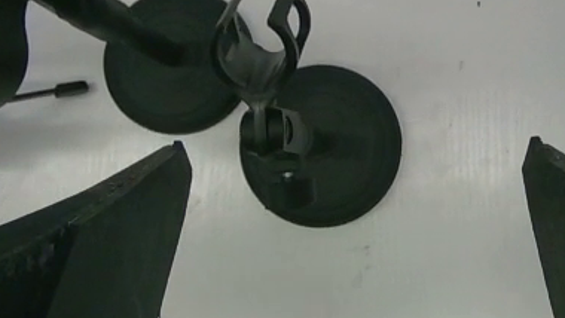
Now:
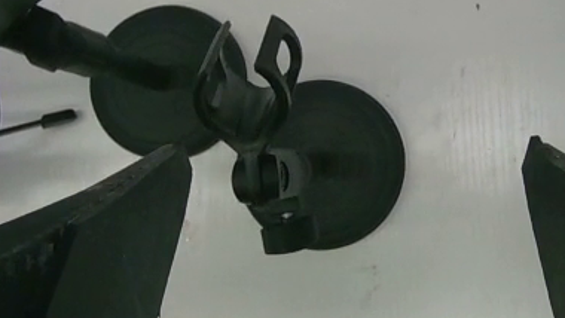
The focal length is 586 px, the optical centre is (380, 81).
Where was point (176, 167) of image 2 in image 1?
on the gripper
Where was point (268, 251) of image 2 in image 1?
[268, 208]
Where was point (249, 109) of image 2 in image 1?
[259, 66]
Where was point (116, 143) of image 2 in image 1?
[125, 115]
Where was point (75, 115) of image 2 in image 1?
[87, 87]
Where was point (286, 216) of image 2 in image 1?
[287, 175]
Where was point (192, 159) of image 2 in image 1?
[197, 135]
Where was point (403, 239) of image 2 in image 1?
[396, 223]
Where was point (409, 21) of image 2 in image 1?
[412, 14]
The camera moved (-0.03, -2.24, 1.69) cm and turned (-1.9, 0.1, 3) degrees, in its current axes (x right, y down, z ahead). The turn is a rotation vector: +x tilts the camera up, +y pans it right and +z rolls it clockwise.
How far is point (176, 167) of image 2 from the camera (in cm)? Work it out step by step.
In image 1: it moves with the camera, so can't triangulate
Depth by eye ≈ 14.0 cm
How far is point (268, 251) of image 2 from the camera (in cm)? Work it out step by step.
In image 1: (268, 208)
Lens distortion: small
Without the rotation = (268, 208) rotated by (1.9, -0.1, -3) degrees = (274, 193)
Disparity in y = 193 - 251 = -58 px
Pixels from centre = 193 - 81 = 112 px
Depth = (focal length · move down - pixels from centre · move ahead) / disparity = (586 · (-2.24) - 112 · 1.69) / (-58) = (-1312.64 - 189.28) / (-58) = -1501.92 / (-58) = 25.9 cm
